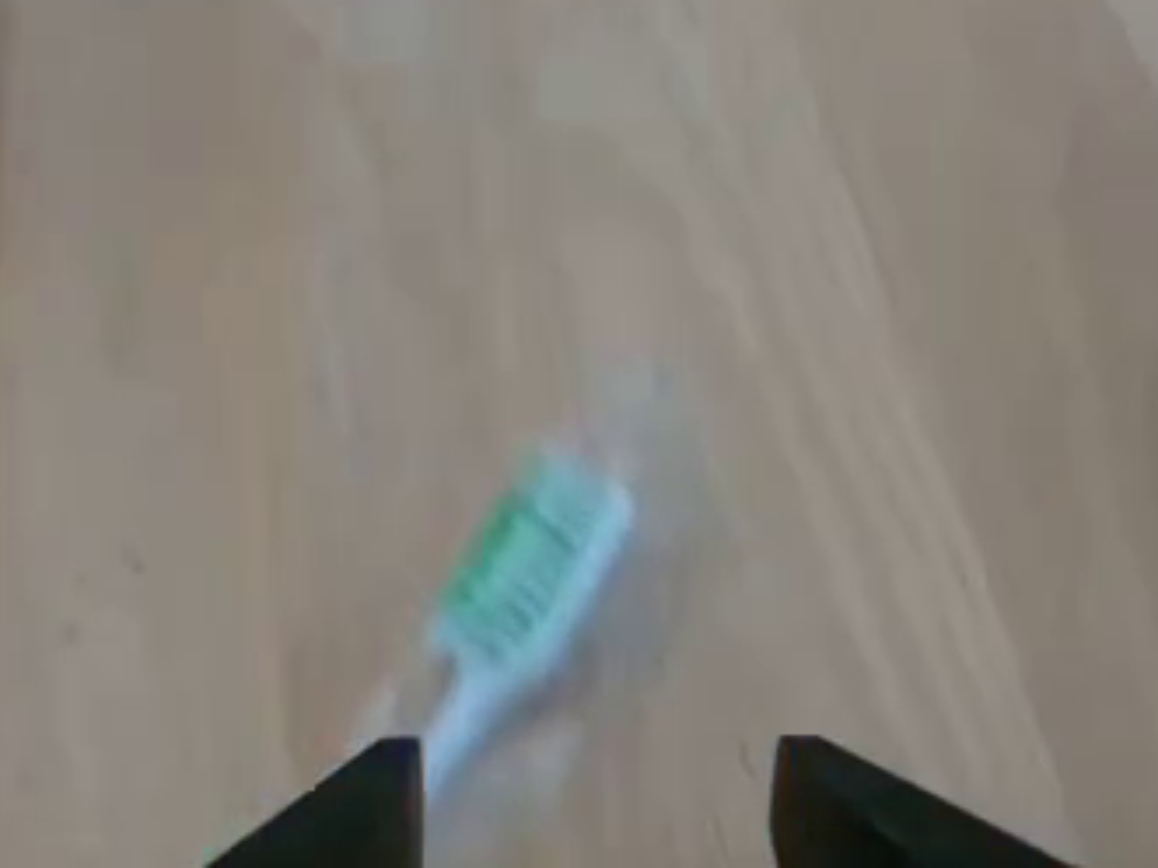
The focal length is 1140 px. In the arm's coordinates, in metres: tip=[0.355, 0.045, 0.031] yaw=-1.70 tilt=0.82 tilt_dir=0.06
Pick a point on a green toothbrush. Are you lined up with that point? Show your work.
Green toothbrush: at (502, 600)
Going straight down, the gripper lands at: (625, 854)
Gap right in the image: about -0.014 m
Gap up in the image: about 0.030 m
Image right, in the arm's axes = (cos(yaw), sin(yaw)) = (cos(-1.70), sin(-1.70)) = (-0.129, -0.992)
Image up, in the arm's axes = (-sin(yaw), cos(yaw)) = (0.992, -0.129)
Move = gap right * image right + gap up * image up = -0.014 * (-0.129, -0.992) + 0.030 * (0.992, -0.129) = (0.032, 0.010) m
Target = tip + move = (0.355, 0.045) + (0.032, 0.010) = (0.387, 0.055) m
Distance to move = sqrt(0.032^2 + 0.010^2) = 0.034 m
Lined up (within 0.02 m)? 0.034 >= 0.02, so no
